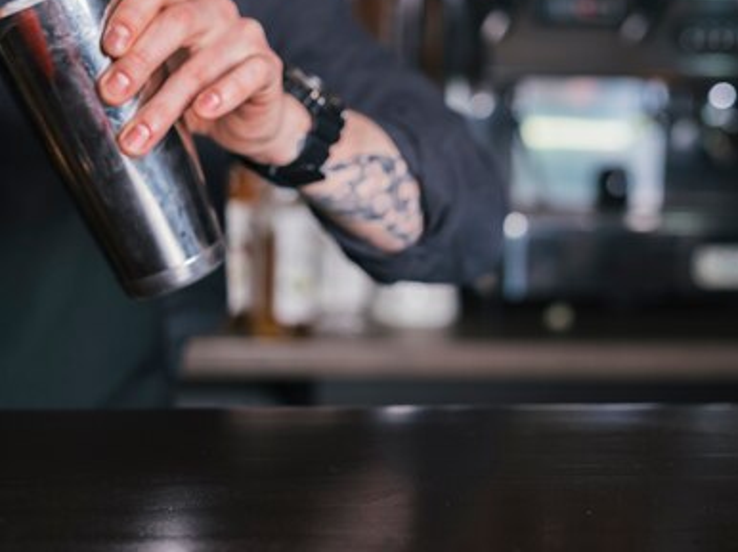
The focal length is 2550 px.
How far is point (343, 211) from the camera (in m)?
1.470
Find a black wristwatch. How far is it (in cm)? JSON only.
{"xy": [314, 138], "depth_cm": 136.8}
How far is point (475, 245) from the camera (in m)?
1.554
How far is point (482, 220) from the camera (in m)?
1.551
